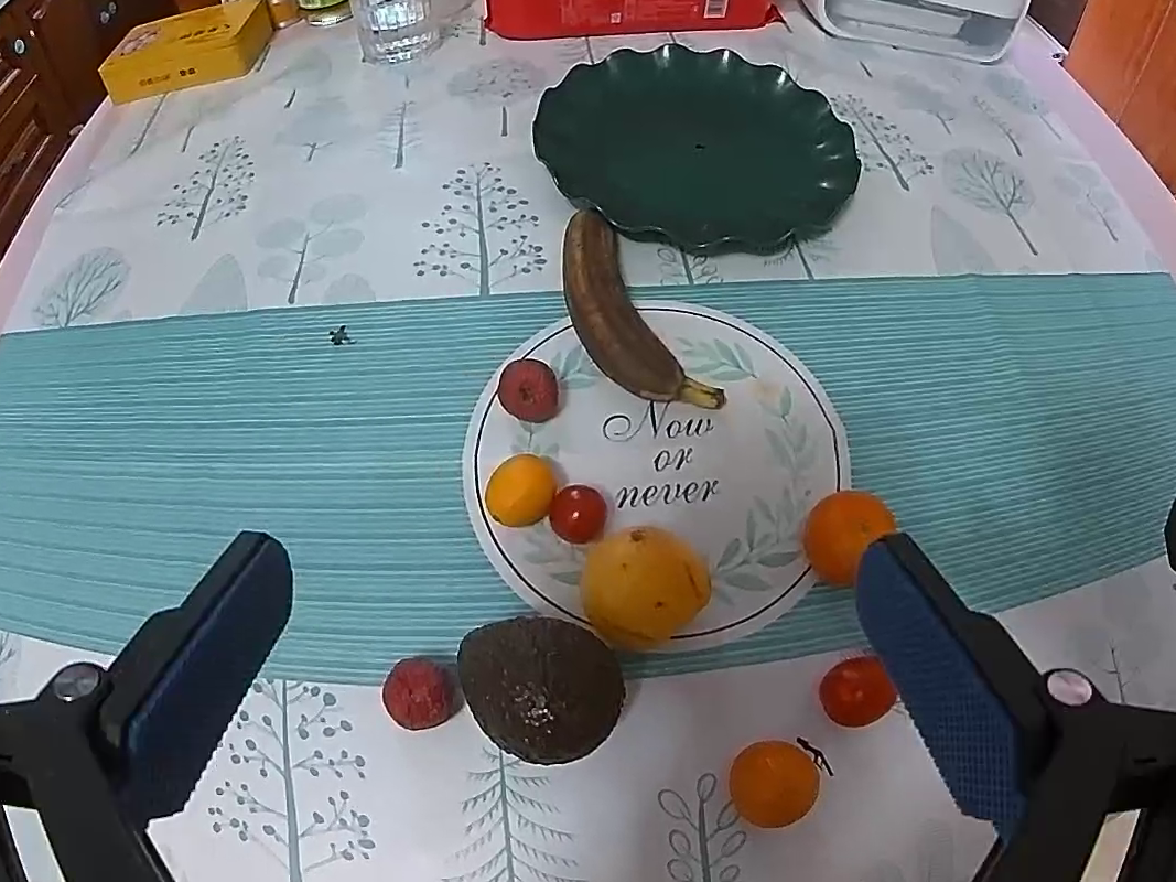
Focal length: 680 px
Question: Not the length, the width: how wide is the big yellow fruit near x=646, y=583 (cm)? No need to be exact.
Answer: 5 cm.

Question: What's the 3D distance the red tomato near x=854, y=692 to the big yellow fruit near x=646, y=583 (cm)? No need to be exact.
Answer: 11 cm.

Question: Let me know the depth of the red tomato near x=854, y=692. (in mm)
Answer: 247 mm.

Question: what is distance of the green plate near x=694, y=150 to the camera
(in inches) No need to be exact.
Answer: 19 in.

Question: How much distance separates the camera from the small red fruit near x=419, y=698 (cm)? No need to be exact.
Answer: 25 cm.

